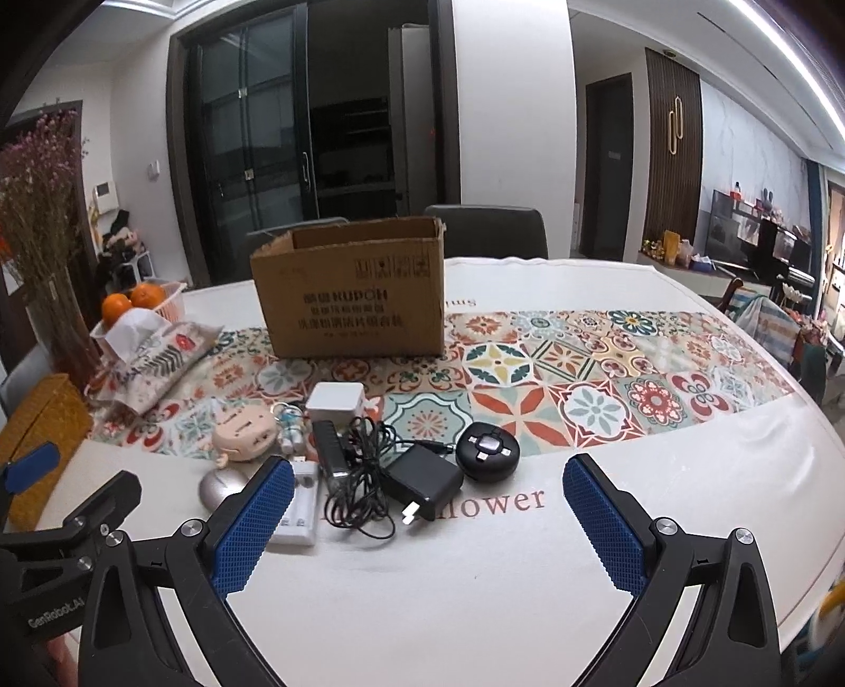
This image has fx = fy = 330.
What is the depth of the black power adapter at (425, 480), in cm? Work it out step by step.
True size ~ 5.0 cm
Edges: (398, 501), (451, 462)
Size in the image = sqrt((451 - 398)**2 + (501 - 462)**2) = 66 px
Depth = focal length * true size / size in the image = 330 * 5.0 / 66 = 25.0 cm
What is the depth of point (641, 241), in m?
2.20
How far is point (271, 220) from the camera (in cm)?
148.6
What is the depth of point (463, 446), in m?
0.26
